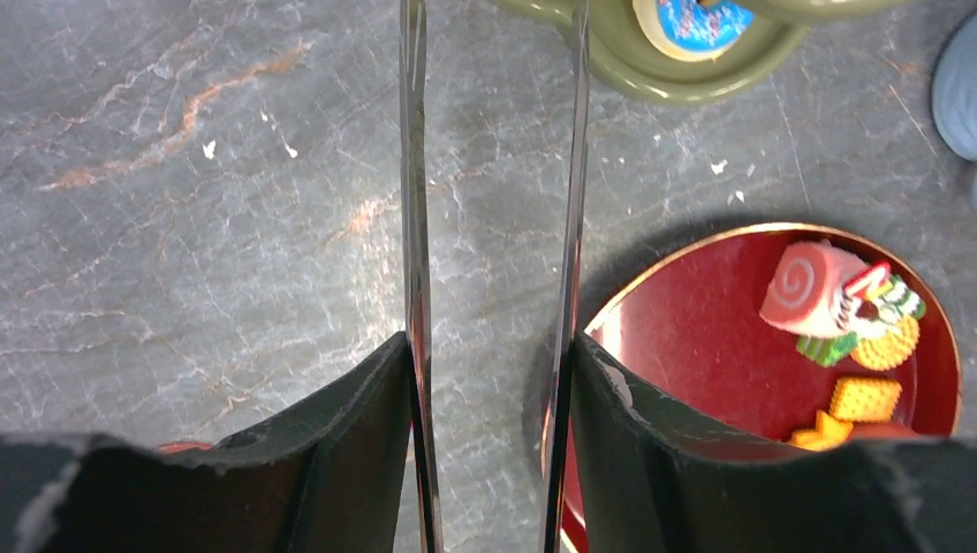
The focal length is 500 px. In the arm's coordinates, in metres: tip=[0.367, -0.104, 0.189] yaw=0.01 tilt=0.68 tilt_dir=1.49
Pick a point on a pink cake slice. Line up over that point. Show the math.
Pink cake slice: pixel (816, 267)
Spot straight below the gripper: (471, 252)
Gap right in the image ≈ 0.211 m
Gap up in the image ≈ -0.008 m
Image right, in the arm's axes = (cos(yaw), sin(yaw)) = (cos(0.01), sin(0.01)) = (1.000, 0.010)
Image up, in the arm's axes = (-sin(yaw), cos(yaw)) = (-0.010, 1.000)
Move = gap right × image right + gap up × image up = 0.211 × (1.000, 0.010) + (-0.008) × (-0.010, 1.000) = (0.211, -0.006) m
New position = tip + move = (0.367, -0.104) + (0.211, -0.006) = (0.578, -0.110) m
Distance to move = √(0.211² + (-0.006)²) = 0.211 m
Lined up already (within 0.02 m)? 0.211 ≥ 0.02, so no
